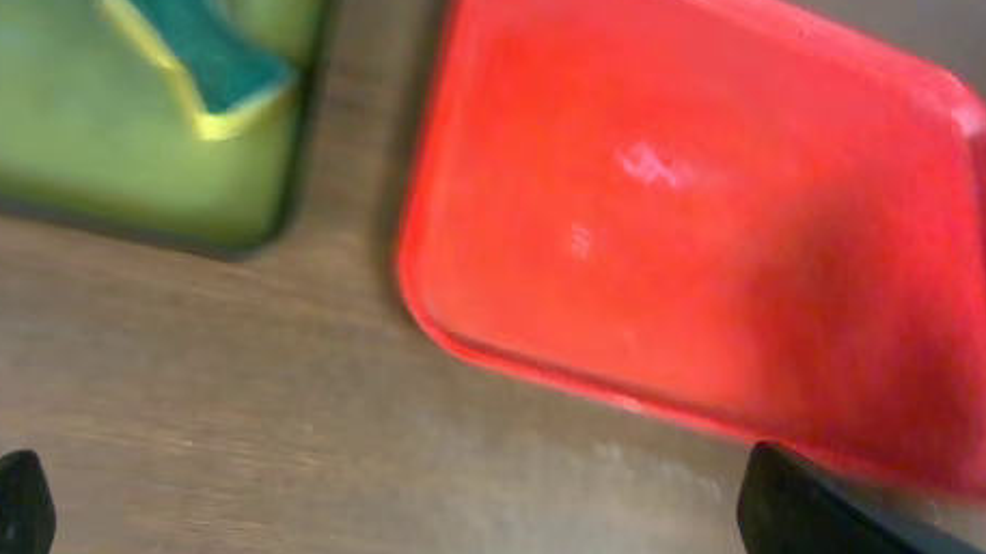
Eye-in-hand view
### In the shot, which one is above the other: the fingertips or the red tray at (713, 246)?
The red tray at (713, 246).

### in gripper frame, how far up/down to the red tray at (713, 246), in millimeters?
Down: 112 millimeters.

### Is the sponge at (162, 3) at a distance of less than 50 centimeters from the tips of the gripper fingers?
Yes.

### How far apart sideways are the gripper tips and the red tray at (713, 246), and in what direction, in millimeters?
Right: 182 millimeters.

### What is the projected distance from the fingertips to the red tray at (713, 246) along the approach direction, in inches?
11.6 inches.

